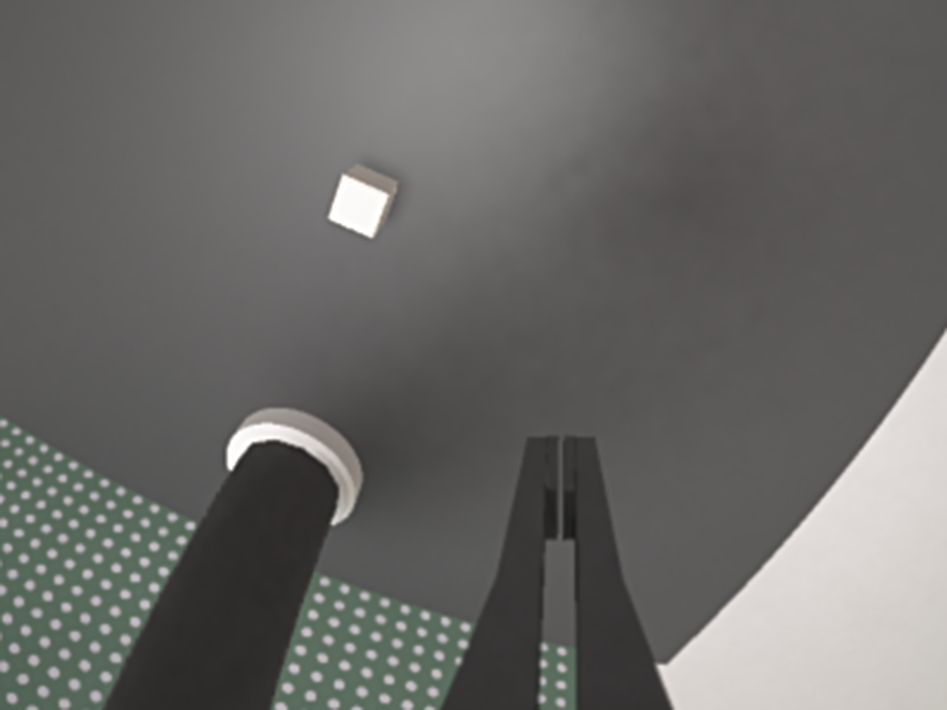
### Find which of the cube at (364, 200) and pixel (392, 352) is closer to the robot's fingertips. Use a full sentence.
Of the cube at (364, 200) and pixel (392, 352), the manipulator's fingertips sit nearer to the cube at (364, 200).

